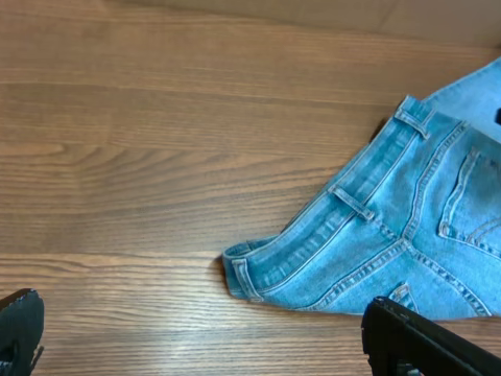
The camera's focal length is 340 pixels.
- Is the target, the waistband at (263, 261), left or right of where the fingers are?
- I'd say right.
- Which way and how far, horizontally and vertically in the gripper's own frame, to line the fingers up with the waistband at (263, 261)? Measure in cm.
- It's 5.5 centimeters right and 12.9 centimeters down in the gripper's frame.
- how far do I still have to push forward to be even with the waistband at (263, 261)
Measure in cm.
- 18.6 centimeters forward.
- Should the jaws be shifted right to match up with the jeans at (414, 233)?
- Yes
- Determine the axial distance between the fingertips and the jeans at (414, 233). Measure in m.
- Something like 0.231 meters.
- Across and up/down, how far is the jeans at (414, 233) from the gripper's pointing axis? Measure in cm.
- The alignment correction needed for the jeans at (414, 233) in the end effector's frame is 22.3 centimeters right and 12.8 centimeters down.
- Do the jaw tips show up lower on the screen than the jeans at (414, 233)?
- Yes.
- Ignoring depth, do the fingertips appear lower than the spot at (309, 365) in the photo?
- No.
